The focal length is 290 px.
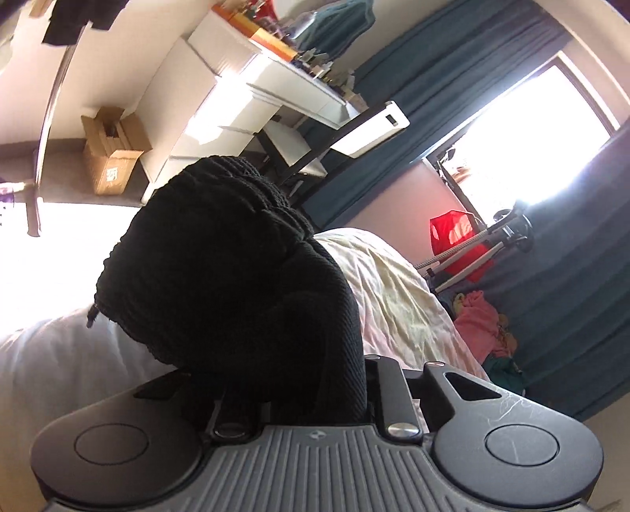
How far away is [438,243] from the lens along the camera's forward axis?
4.963ft

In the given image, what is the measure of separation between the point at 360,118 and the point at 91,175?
1.215m

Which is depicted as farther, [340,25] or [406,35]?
[406,35]

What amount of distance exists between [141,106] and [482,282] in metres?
2.163

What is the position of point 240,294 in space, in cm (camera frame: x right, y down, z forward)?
(-2.4, 0.5, 8.8)

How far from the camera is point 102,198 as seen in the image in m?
0.970

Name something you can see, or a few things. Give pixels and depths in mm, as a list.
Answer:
- black shorts (236, 268): 87 mm
- pale bed cover (398, 299): 646 mm

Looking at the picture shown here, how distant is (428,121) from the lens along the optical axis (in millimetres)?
1661

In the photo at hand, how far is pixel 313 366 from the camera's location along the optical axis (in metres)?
0.083

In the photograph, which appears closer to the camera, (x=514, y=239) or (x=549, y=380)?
(x=514, y=239)

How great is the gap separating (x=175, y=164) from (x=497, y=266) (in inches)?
73.66

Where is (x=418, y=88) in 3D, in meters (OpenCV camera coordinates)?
(0.667, -1.295, 1.662)

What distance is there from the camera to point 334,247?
2.012 ft

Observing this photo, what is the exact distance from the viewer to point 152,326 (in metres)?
0.083

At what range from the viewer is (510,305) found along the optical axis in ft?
5.652

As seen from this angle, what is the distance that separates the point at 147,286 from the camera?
0.082 meters

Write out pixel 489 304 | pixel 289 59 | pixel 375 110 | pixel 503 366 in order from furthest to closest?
pixel 489 304 > pixel 503 366 > pixel 375 110 > pixel 289 59

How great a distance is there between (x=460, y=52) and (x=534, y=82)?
59.4cm
